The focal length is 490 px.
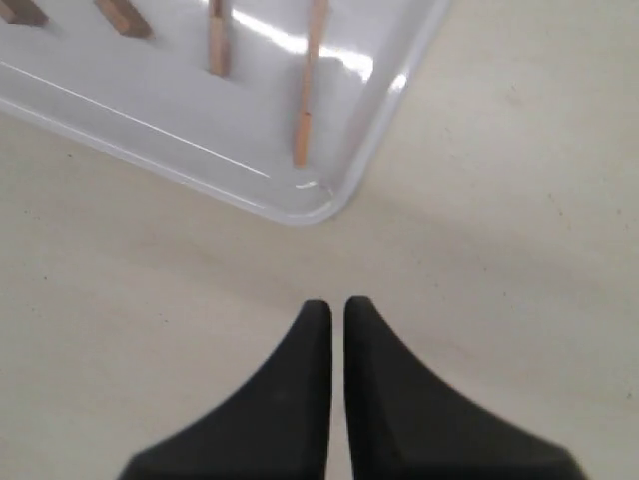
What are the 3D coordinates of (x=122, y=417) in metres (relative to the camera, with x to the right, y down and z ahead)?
(-0.117, 0.117, 0.296)

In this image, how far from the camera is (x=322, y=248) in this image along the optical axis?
268mm

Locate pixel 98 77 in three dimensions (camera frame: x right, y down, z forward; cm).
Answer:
(-10.7, -7.0, 24.2)

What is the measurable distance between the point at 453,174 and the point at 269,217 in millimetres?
99

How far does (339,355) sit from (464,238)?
172 millimetres

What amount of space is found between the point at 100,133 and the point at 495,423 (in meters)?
0.23

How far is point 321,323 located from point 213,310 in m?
0.19

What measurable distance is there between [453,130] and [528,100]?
0.127ft

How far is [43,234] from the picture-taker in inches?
10.44

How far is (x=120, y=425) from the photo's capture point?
0.977 ft

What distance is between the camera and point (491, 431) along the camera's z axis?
61 millimetres

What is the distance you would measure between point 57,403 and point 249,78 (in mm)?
220

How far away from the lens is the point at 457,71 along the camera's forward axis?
0.24 m

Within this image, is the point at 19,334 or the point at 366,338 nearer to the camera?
the point at 366,338

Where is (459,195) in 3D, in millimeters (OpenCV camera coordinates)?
(75, -13, 260)

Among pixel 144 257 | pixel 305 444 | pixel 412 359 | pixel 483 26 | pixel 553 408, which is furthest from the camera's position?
pixel 553 408

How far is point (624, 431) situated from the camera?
30.2cm

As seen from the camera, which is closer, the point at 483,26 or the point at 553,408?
the point at 483,26

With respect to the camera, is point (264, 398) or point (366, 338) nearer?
point (264, 398)

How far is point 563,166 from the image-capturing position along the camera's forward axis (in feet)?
0.84

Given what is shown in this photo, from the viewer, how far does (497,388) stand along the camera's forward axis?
0.29 meters

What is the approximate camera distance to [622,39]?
0.24 metres

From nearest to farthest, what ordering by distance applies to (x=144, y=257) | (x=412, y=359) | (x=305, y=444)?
(x=305, y=444) → (x=412, y=359) → (x=144, y=257)
